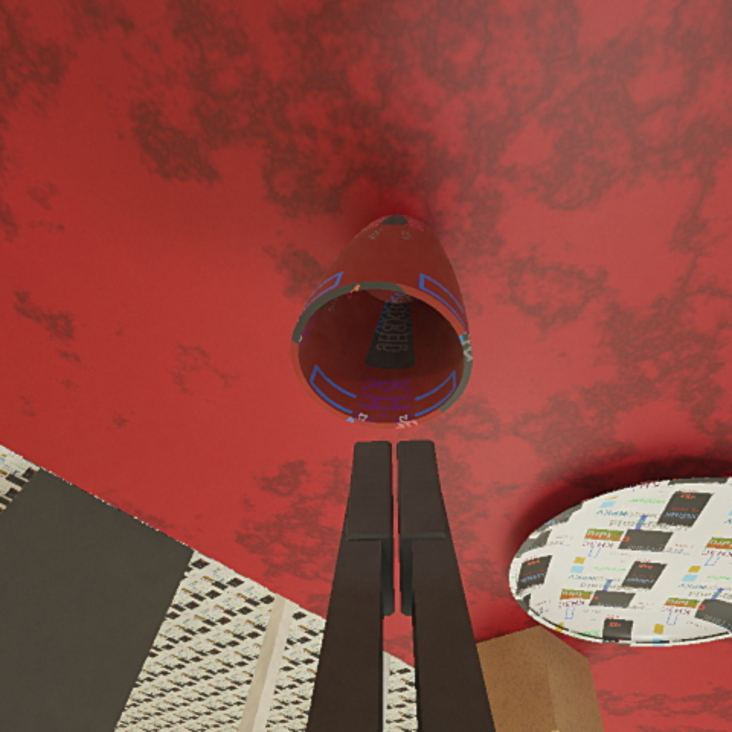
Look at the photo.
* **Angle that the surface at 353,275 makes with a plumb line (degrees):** 1 degree
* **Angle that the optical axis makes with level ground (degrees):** 52 degrees
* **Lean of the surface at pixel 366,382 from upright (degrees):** 4 degrees
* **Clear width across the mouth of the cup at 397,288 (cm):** 5.3 centimeters
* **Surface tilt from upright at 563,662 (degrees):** 0 degrees
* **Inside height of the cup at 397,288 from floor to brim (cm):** 7.2 centimeters
